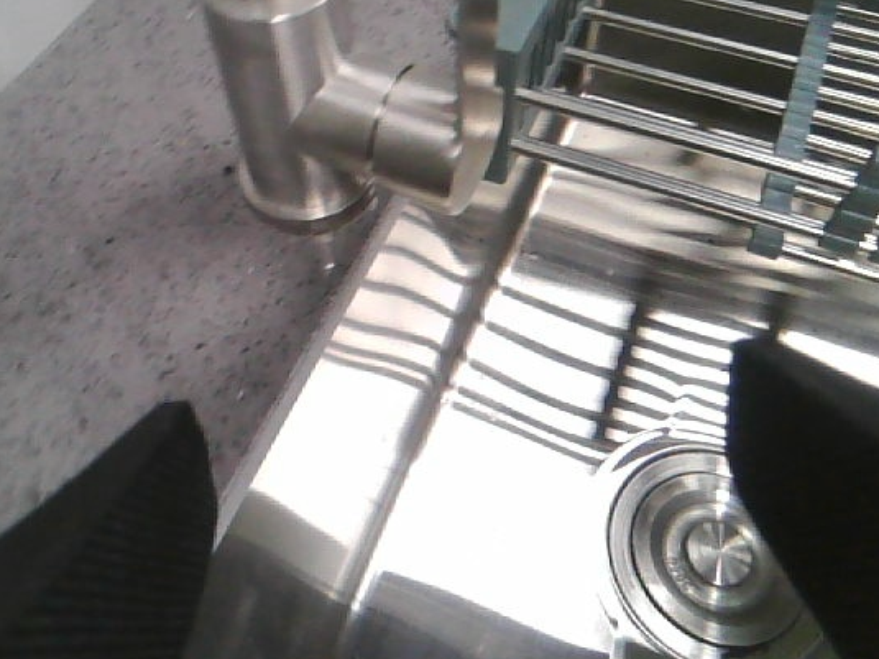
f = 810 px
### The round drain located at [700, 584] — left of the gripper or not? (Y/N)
N

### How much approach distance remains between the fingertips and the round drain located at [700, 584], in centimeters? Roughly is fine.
24 cm

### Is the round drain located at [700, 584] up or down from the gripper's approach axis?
down

